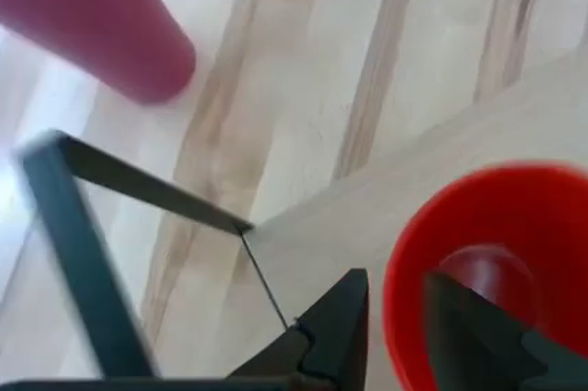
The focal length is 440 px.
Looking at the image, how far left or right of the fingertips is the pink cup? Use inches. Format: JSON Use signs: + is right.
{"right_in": -5.3}
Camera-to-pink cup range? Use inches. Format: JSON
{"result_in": 7.9}
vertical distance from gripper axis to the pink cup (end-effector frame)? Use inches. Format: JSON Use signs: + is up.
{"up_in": 3.0}
